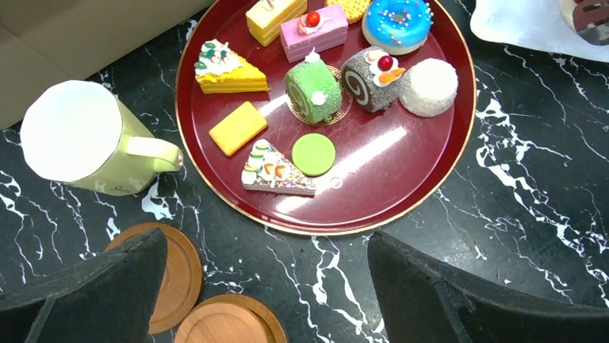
Counting objects from the left edge of the photo, would the yellow cake at column 227, row 75 be counted before the blue doughnut at column 397, row 19? Answer: yes
If the camera image is displayed rotated a half-turn, which side, left or right, would the yellow cake at column 227, row 75 be on relative to the blue doughnut at column 397, row 19? Answer: right
Taking the top-left corner as the origin, which would have the minimum y pixel coordinate, the yellow cake at column 227, row 75 or the blue doughnut at column 397, row 19? Answer: the blue doughnut
